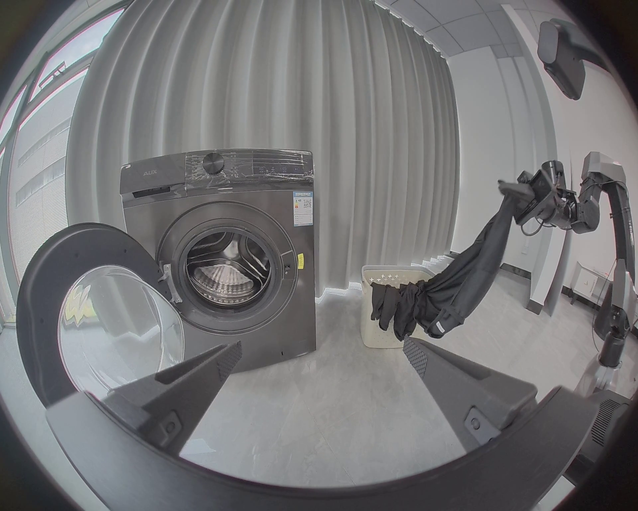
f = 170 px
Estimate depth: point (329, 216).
It's roughly 1.158 metres from the lens.
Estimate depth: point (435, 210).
It's roughly 1.632 metres from the lens.
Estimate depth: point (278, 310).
It's roughly 0.613 metres from the lens.
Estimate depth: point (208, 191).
It's roughly 0.407 metres from the lens.
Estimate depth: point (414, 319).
It's roughly 0.603 metres from the lens.
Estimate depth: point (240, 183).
It's roughly 0.435 metres from the lens.
